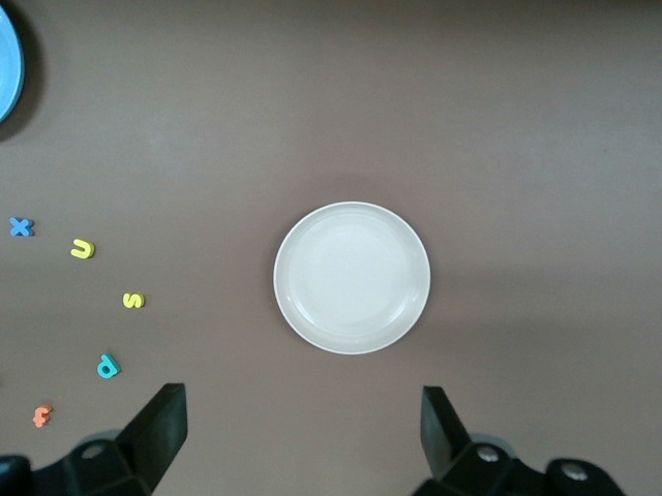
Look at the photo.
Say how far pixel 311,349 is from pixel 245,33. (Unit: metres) Approx. 0.42 m
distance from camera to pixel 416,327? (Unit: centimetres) Approx. 54 cm
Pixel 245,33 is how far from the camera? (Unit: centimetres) Approx. 49 cm
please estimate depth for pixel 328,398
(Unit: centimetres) Approx. 56 cm
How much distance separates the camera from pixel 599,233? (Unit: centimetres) Approx. 52 cm
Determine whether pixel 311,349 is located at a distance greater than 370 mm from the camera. Yes
